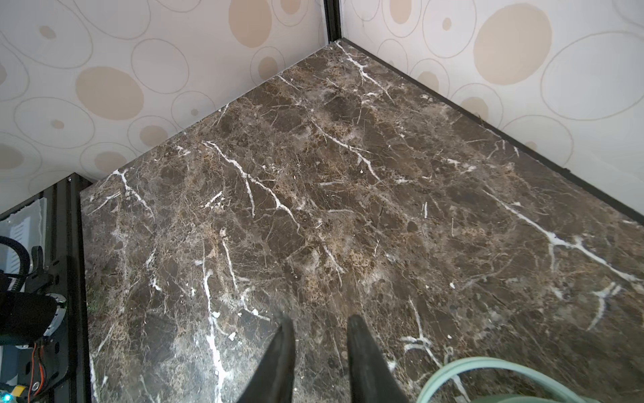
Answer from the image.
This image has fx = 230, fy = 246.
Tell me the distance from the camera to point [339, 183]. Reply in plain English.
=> 39.0 centimetres, roughly.
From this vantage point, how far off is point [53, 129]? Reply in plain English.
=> 44.9 centimetres.
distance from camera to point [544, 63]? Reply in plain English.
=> It's roughly 32.2 centimetres from the lens.
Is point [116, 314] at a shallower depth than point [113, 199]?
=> Yes
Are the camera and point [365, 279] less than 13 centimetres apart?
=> No
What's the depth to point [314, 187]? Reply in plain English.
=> About 39.5 centimetres.
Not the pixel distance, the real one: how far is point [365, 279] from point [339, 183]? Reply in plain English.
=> About 15.4 centimetres, straight-line.
